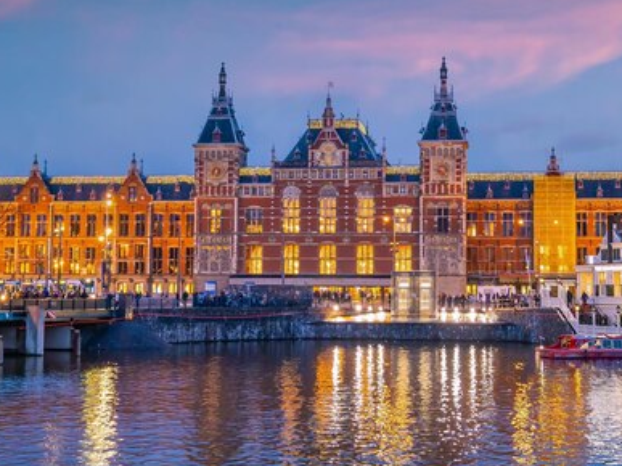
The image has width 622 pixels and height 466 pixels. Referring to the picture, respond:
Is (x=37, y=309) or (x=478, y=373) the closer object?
(x=478, y=373)

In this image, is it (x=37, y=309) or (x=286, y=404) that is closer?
(x=286, y=404)

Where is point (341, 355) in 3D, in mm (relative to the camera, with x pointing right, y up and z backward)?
(2187, -8749, -76753)

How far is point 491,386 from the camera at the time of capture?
57388 millimetres

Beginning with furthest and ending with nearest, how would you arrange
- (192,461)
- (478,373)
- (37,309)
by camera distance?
(37,309)
(478,373)
(192,461)

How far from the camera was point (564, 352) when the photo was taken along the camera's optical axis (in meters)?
73.8

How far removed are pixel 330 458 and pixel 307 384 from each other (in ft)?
70.1

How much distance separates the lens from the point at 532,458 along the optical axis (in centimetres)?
3709

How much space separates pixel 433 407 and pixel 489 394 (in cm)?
558

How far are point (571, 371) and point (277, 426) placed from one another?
27151 millimetres

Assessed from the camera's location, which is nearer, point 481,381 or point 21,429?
point 21,429

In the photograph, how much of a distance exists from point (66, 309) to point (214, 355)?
37.6 feet

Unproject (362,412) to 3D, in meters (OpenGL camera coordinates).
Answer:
(2.30, -7.98, -48.04)

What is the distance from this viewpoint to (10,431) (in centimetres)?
4283

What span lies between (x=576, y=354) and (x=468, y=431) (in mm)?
33328

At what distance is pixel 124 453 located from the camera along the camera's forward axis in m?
38.2

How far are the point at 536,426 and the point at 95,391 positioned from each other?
923 inches

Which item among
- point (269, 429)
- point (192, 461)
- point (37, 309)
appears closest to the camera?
point (192, 461)

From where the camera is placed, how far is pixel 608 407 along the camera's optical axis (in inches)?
1931

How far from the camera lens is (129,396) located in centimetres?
5374

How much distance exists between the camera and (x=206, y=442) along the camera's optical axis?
40.4 metres

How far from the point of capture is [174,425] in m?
44.5

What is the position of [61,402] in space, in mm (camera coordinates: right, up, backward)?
(-11702, -7967, -51315)
